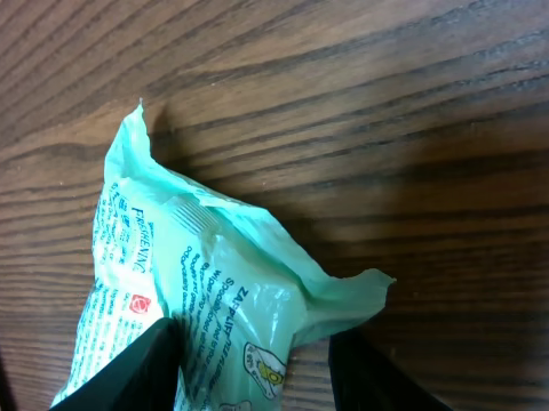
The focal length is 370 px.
From where this photo was taken, how far away is the spot at (70, 154)? In mm, please.
Roughly 131 mm.
What's the extra depth of the spot at (41, 117) beyond the spot at (117, 264)? In mm, please.
Roughly 29 mm.
camera to the spot at (325, 123) distance pls
In mm, please.
Roughly 93 mm.
How far back from the lens is the spot at (469, 67)? In mm, please.
Roughly 79 mm.
Tell me the distance between the spot at (122, 192) and the spot at (117, 264). In mm, please.
Roughly 21 mm.
If you measured straight from the spot at (469, 67) to the spot at (41, 117) with a ruler, what would you get? In mm, please.
Roughly 140 mm.
Work out how far the spot at (269, 325) is from the camera's viewpoint. In mm, please.
Roughly 83 mm.
